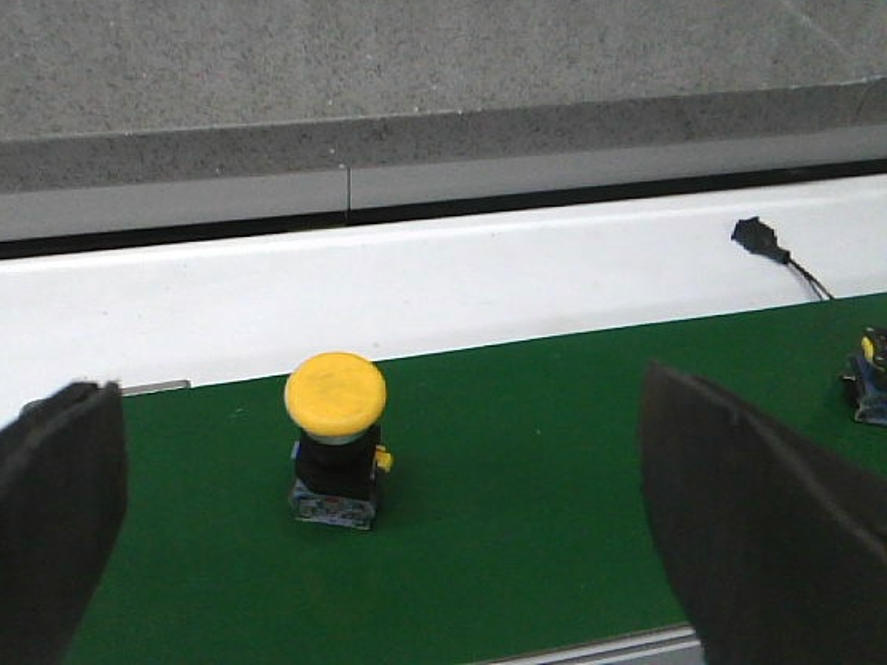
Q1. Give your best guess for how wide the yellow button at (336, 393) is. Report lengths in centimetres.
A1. 3.7 cm

